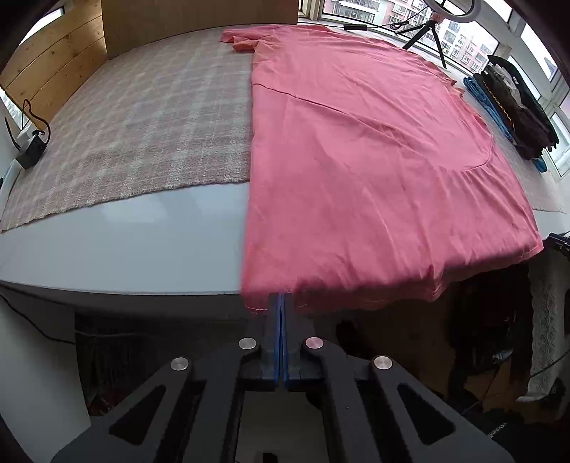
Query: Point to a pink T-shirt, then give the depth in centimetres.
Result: (356, 160), 16.6 centimeters
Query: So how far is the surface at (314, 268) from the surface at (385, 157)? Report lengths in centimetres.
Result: ~12.1 centimeters.
